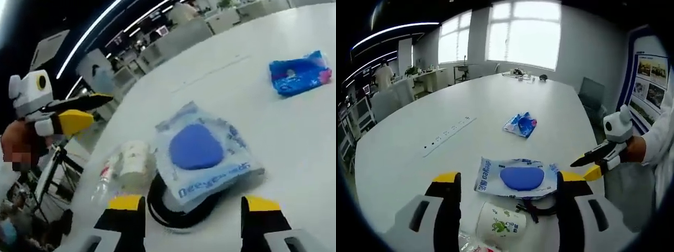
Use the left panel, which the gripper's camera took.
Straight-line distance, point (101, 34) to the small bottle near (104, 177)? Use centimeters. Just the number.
580
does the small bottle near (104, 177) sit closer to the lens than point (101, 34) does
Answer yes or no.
Yes.
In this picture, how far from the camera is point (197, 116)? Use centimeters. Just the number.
30
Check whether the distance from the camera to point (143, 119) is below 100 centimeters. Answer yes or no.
Yes.
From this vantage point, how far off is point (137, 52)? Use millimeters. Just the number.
3281
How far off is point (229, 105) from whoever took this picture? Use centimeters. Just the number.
28
